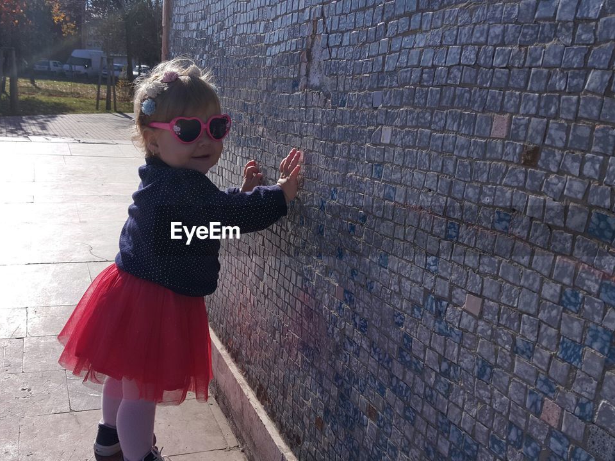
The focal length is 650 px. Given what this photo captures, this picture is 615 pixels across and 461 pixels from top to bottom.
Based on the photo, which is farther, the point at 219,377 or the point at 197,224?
the point at 219,377

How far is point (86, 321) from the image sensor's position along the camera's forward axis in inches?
108

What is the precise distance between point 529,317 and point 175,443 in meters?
2.33

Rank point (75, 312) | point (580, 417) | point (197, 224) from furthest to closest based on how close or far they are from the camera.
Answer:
point (75, 312) → point (197, 224) → point (580, 417)

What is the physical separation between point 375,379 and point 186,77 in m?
1.40

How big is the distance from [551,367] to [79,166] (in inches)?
427

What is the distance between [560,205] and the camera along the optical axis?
146 cm

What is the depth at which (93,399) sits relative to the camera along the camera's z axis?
368 cm

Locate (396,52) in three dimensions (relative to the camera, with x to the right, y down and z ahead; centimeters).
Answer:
(28, -56, 207)

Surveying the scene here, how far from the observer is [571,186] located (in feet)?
4.71

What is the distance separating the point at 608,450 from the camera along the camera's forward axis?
1378mm

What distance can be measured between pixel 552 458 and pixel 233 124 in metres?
2.58

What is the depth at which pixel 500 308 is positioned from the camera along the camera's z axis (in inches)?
65.3

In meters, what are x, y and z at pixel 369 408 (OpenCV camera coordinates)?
(0.22, 0.62, 2.28)

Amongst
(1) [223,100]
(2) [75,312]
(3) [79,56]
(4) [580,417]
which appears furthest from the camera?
(3) [79,56]

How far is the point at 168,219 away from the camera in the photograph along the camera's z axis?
2.53 m

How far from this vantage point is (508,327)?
1.63 metres

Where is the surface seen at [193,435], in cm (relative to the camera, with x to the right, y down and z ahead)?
(-61, 109, 344)

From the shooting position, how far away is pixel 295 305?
9.45 feet

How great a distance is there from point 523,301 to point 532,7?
2.26 ft

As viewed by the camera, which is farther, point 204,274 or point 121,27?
point 121,27

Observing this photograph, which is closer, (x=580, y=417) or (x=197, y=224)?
(x=580, y=417)

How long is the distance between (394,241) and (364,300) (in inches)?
11.9
